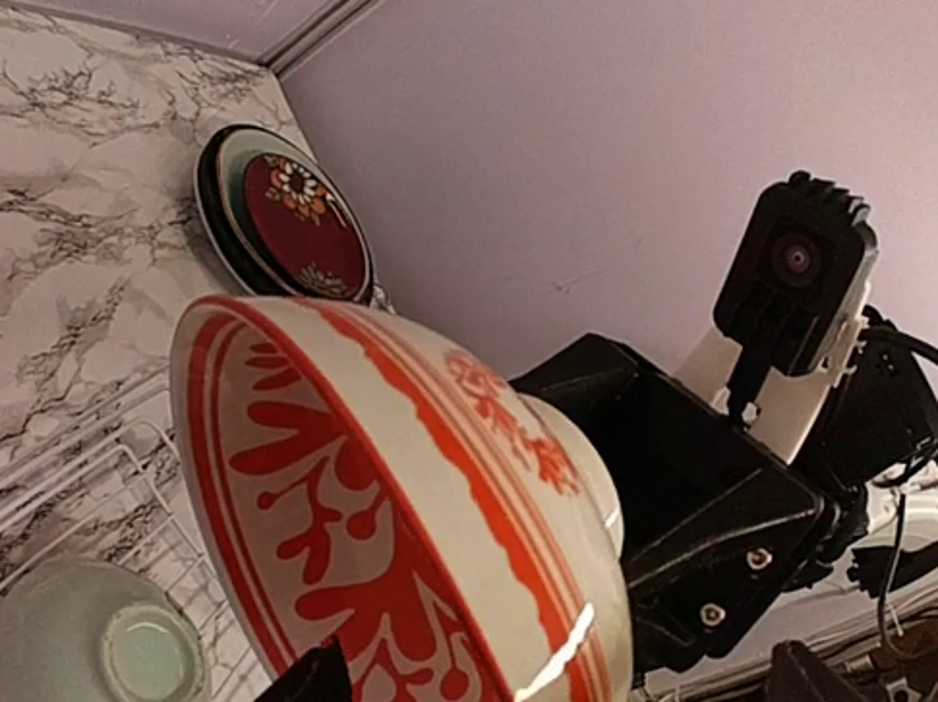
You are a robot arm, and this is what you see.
Along the image's horizontal axis, which side of the dish rack at <97, 494> do the jaws fall on? Right.
Assuming the dish rack at <97, 494> stays put, should the pale green bowl at <97, 670> be carried down or up in the picture to reach it? Up.
which direction should the gripper slide sideways so it gets farther from the pale green bowl at <97, 670>? Right.
Is the pale green bowl at <97, 670> supposed to come closer to the camera or go farther from the camera to get to the dish rack at <97, 494>? Farther.
